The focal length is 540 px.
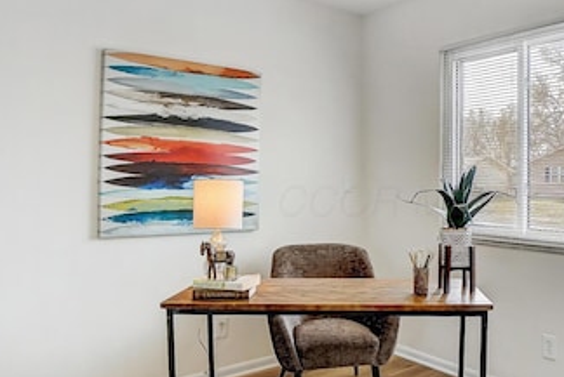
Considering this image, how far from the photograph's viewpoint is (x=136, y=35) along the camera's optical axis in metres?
3.28

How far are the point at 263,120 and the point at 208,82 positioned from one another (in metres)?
0.44

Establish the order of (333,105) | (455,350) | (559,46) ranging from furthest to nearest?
(333,105), (455,350), (559,46)

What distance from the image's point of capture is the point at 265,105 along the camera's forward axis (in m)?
3.68

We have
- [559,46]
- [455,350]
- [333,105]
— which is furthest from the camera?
[333,105]

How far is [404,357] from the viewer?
3674 millimetres

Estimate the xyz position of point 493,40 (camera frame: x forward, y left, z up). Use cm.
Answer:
(310, -129, 90)

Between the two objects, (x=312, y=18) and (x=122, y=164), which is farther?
(x=312, y=18)

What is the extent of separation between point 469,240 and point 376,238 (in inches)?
69.3

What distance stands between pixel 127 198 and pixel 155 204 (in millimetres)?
149

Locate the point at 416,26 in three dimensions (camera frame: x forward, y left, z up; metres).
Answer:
(3.62, -0.94, 1.12)

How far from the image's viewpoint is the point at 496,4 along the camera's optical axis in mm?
3057

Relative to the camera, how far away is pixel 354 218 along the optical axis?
401 cm

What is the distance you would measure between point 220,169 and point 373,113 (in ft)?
4.15

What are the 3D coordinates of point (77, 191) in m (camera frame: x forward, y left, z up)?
(3.15, 1.06, -0.02)

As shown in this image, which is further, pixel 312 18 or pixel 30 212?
pixel 312 18

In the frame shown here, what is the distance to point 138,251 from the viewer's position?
3.31 m

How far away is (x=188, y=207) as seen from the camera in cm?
336

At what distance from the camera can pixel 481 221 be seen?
3212 mm

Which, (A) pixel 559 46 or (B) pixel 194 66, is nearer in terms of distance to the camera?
(A) pixel 559 46

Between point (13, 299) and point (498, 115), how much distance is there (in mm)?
2827

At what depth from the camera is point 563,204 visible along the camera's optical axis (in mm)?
2723

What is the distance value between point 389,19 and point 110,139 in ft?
6.79
